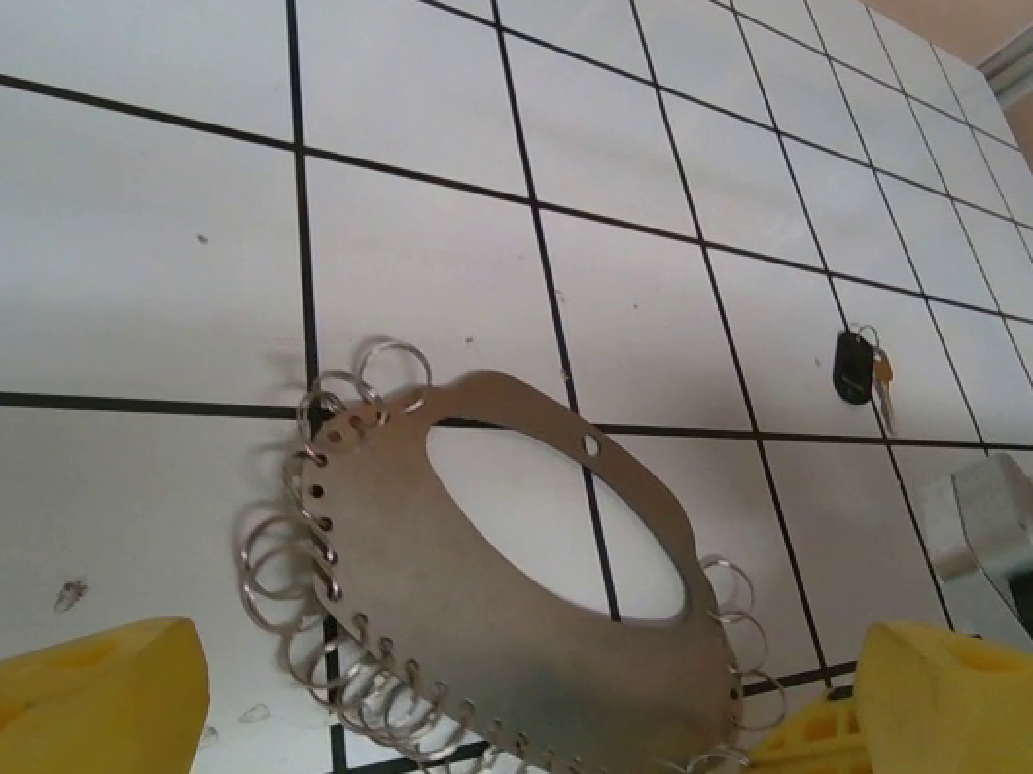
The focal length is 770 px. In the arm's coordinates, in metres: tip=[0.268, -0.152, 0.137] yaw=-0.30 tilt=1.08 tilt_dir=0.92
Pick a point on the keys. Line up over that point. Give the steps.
Keys: at (853, 368)
Where the gripper would land: (243, 734)
Gap right in the image ≈ 0.278 m
Gap up in the image ≈ 0.185 m
Image right, in the arm's axes = (cos(yaw), sin(yaw)) = (cos(-0.30), sin(-0.30)) = (0.955, -0.296)
Image up, in the arm's axes = (-sin(yaw), cos(yaw)) = (0.296, 0.955)
Move = gap right × image right + gap up × image up = 0.278 × (0.955, -0.296) + 0.185 × (0.296, 0.955) = (0.320, 0.094) m
Target = tip + move = (0.268, -0.152) + (0.320, 0.094) = (0.588, -0.058) m
Distance to move = √(0.320² + 0.094²) = 0.334 m
Lined up to begin with (within 0.02 m)? 0.334 ≥ 0.02, so no
